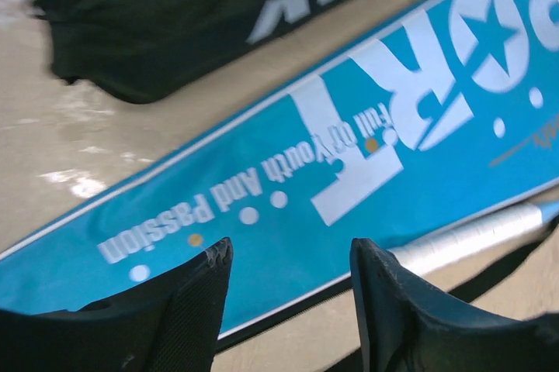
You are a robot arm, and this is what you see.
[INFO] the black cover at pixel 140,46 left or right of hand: left
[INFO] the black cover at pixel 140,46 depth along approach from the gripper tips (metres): 0.132
